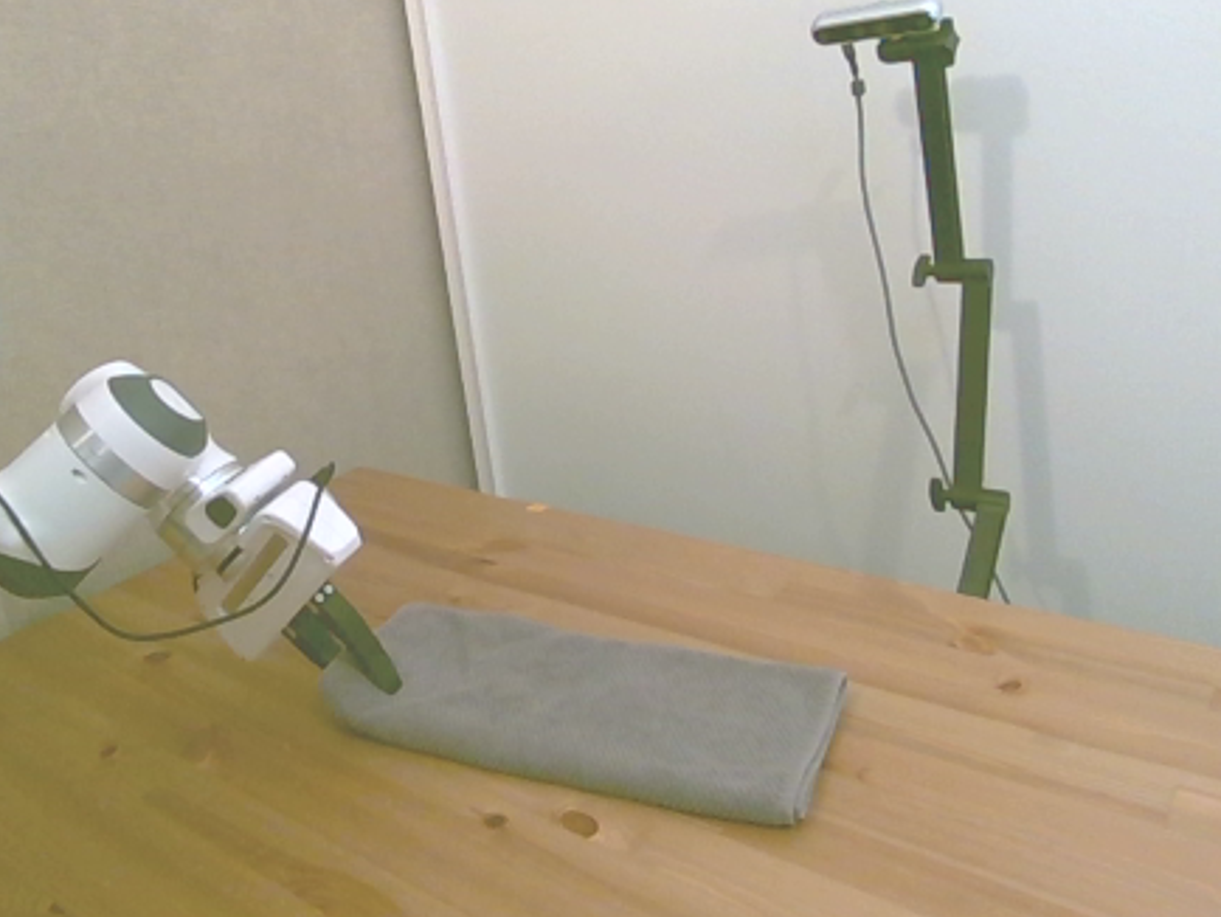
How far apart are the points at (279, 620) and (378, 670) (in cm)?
9.2
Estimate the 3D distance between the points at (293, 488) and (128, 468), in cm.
12.6
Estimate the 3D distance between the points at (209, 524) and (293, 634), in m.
0.122
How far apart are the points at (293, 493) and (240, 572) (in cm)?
10.4
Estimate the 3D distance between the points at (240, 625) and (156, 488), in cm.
18.2
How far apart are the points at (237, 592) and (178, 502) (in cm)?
9.5
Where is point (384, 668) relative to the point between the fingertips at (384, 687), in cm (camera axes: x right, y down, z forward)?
0.2, -2.0, -1.5
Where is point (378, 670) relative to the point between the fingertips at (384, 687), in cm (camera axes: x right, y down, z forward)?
-0.2, -1.9, -1.9
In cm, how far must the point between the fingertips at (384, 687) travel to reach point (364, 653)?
4.1
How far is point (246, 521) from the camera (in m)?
0.854
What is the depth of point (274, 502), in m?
0.843
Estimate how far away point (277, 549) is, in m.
0.868
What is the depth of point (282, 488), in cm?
86.2
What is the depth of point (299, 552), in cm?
85.1
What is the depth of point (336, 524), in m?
0.848
